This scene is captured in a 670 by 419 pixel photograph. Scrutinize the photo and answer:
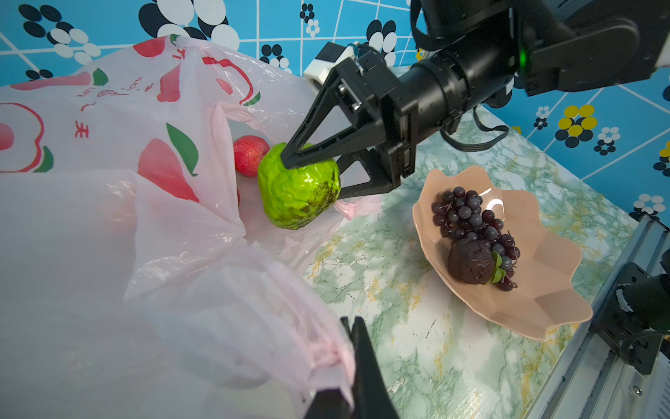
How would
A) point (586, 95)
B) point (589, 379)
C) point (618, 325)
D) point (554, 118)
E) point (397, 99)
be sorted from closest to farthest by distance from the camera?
point (397, 99) < point (589, 379) < point (618, 325) < point (586, 95) < point (554, 118)

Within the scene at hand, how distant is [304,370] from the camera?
2.39 inches

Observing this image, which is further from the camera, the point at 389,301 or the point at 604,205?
the point at 604,205

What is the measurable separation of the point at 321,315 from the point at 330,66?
0.224m

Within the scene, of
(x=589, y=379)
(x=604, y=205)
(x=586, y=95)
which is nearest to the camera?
(x=589, y=379)

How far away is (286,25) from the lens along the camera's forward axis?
54.8 centimetres

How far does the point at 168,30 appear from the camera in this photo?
1.458 feet

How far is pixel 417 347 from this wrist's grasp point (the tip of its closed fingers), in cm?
24.2

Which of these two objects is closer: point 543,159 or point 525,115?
point 543,159

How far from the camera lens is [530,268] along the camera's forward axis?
1.180ft

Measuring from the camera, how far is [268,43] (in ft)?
1.812

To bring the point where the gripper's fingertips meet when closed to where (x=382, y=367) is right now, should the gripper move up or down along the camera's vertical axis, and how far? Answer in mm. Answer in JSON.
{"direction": "down", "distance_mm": 133}

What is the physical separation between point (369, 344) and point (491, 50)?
211mm

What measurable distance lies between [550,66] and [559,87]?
19 millimetres

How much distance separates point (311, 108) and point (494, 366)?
0.350 m

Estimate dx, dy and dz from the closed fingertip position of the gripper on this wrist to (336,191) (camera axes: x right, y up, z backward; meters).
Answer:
(-0.010, 0.054, -0.120)

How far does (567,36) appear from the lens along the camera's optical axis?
14.9cm

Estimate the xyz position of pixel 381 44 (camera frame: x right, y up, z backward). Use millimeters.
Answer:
(97, 432, -725)

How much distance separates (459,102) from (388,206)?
0.235 m

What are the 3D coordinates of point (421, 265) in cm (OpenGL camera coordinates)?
(10.8, -10.0, -35.1)

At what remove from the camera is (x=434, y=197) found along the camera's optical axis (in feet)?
1.270

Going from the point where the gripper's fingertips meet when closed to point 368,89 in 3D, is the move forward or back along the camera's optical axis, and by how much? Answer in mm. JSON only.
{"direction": "forward", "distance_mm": 67}

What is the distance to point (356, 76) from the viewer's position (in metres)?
0.167

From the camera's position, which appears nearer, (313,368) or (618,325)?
(313,368)

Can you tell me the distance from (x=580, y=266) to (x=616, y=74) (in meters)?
0.395

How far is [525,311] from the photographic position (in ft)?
0.988

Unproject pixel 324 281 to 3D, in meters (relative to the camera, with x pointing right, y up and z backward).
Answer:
(-0.033, -0.108, -0.309)
